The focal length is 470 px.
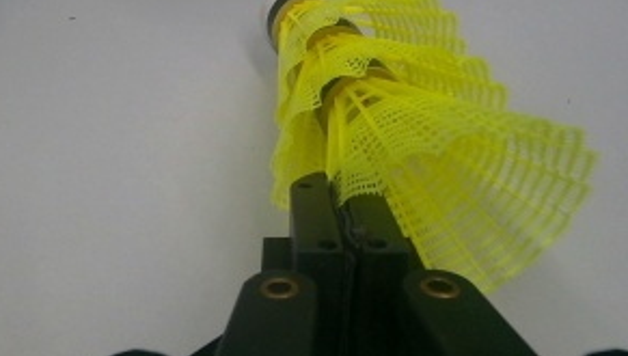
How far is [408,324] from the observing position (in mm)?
69

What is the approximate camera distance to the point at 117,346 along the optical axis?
0.124 m

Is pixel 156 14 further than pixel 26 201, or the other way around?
pixel 156 14

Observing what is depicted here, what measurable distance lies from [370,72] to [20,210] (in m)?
0.117

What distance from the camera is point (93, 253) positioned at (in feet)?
0.455

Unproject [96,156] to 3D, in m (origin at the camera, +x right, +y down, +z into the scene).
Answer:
(-0.075, -0.007, 0.158)

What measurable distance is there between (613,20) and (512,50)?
0.202ft

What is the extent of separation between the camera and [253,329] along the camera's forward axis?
6.2 centimetres

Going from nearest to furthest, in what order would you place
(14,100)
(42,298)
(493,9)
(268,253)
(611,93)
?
1. (268,253)
2. (42,298)
3. (14,100)
4. (611,93)
5. (493,9)

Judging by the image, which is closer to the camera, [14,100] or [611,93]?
[14,100]

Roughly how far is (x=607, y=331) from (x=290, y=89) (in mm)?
117

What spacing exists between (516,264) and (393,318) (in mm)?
77

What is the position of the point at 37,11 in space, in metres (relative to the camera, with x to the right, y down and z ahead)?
(-0.121, -0.073, 0.198)

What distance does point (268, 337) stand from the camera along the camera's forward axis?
2.40 inches

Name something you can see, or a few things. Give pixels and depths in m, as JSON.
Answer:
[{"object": "shuttlecocks", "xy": [406, 139], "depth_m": 0.107}]

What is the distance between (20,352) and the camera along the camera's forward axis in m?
0.121

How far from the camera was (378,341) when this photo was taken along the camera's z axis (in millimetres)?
79

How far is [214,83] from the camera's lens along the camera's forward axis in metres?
0.183
